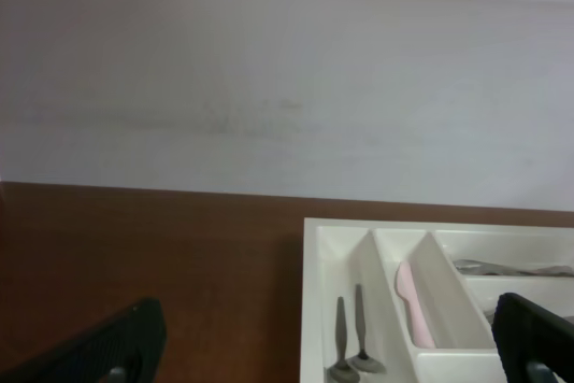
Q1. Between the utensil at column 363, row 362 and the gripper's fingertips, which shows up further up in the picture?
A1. In the picture, the gripper's fingertips appear further up.

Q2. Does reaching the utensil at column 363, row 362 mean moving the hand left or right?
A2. Hmm, right.

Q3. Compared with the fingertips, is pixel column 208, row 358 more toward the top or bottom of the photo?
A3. Pixel column 208, row 358 is closer to the bottom edge than the fingertips.

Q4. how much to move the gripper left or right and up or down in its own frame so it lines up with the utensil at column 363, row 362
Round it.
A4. It's 3 centimetres right and 22 centimetres down in the gripper's frame.

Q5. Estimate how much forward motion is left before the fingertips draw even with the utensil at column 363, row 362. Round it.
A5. Looks like 15 centimetres.

